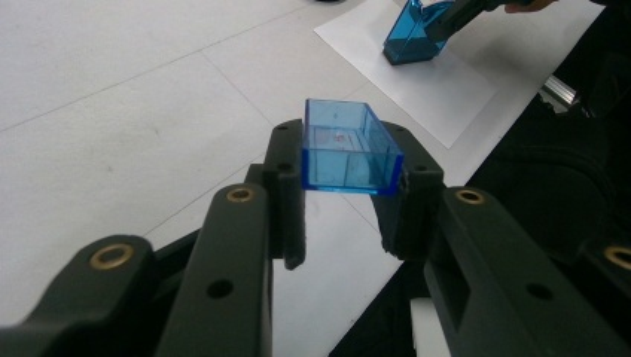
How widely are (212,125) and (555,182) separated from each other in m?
0.259

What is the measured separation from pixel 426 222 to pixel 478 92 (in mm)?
249

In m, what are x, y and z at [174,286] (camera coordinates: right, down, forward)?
(-0.029, 0.022, 0.067)

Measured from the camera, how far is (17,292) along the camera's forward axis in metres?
0.140

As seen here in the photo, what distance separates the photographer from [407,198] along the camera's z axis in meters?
0.089

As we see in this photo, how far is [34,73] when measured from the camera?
0.617 ft

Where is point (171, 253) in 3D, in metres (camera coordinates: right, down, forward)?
(-0.033, 0.017, 0.073)

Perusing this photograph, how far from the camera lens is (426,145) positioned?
245 mm

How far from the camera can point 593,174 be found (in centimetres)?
24.7

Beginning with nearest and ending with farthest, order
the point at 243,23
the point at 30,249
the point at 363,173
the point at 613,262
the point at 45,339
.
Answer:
the point at 45,339
the point at 613,262
the point at 363,173
the point at 30,249
the point at 243,23

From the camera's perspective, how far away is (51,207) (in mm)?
158

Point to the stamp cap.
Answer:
(346,148)

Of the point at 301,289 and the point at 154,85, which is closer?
the point at 301,289

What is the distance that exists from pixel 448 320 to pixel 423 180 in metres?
0.035

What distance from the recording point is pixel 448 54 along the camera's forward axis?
30.7 cm

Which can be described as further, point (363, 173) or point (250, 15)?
point (250, 15)

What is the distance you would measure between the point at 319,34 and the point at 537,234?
23.1 centimetres

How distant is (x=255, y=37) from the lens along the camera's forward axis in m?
0.250
